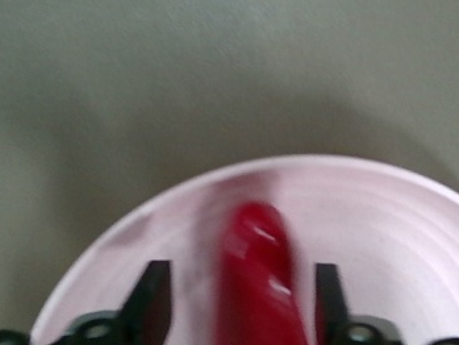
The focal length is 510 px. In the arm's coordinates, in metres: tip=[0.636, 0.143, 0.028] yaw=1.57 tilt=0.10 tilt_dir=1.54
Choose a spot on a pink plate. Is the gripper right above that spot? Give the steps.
Pink plate: at (429, 264)
Spot straight below the gripper: (240, 297)
Error right in the picture ~ 0.074 m
Error up in the picture ~ 0.001 m
Picture right, in the arm's axes = (cos(yaw), sin(yaw)) = (cos(1.57), sin(1.57)) = (0.001, 1.000)
Picture up, in the arm's axes = (-sin(yaw), cos(yaw)) = (-1.000, 0.001)
Move = error right * picture right + error up * picture up = 0.074 * (0.001, 1.000) + 0.001 * (-1.000, 0.001) = (-0.001, 0.074) m
Target = tip + move = (0.636, 0.143) + (-0.001, 0.074) = (0.635, 0.217) m
Length of the move = sqrt((-0.001)**2 + 0.074**2) = 0.074 m
Lined up (within 0.02 m)? 0.074 >= 0.02, so no
